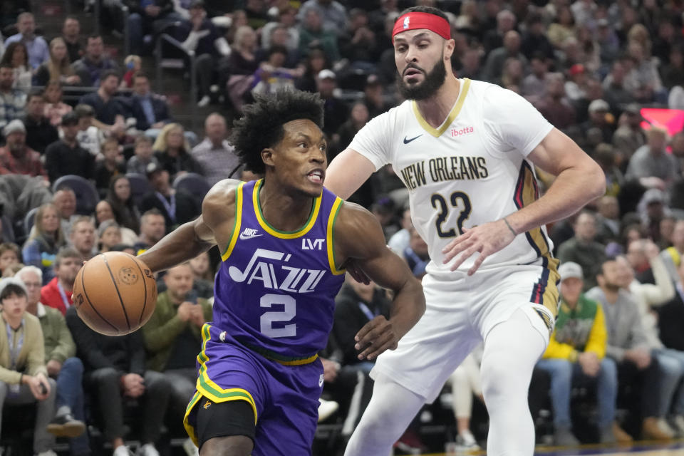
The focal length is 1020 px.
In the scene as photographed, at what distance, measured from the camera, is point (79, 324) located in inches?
307

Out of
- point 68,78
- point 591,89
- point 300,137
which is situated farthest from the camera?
point 591,89

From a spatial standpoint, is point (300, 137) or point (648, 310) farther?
point (648, 310)

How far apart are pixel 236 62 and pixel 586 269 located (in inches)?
195

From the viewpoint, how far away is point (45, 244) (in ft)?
28.7

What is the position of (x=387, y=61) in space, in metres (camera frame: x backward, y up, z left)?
(-13.67, 2.23, -0.61)

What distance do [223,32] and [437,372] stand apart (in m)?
9.54

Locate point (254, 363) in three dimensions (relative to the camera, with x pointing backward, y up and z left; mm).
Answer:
(-4332, -576, 370)

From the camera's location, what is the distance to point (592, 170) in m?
4.72

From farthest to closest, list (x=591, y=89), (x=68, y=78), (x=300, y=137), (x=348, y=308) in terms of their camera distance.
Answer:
(x=591, y=89)
(x=68, y=78)
(x=348, y=308)
(x=300, y=137)

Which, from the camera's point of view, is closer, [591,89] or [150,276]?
[150,276]

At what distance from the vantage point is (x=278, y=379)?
4375 millimetres

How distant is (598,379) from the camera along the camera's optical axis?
9.24 meters

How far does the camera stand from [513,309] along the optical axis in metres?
4.73

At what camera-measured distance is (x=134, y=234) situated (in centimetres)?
932

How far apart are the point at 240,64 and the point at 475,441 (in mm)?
5807

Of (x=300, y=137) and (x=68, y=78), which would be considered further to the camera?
(x=68, y=78)

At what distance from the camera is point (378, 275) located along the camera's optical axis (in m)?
4.44

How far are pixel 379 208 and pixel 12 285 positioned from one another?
427 centimetres

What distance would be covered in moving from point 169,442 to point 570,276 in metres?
3.72

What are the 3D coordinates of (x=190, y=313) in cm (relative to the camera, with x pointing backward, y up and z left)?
(-789, -66, 117)

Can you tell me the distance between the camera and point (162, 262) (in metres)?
4.70

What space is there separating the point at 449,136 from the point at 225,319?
1459 millimetres
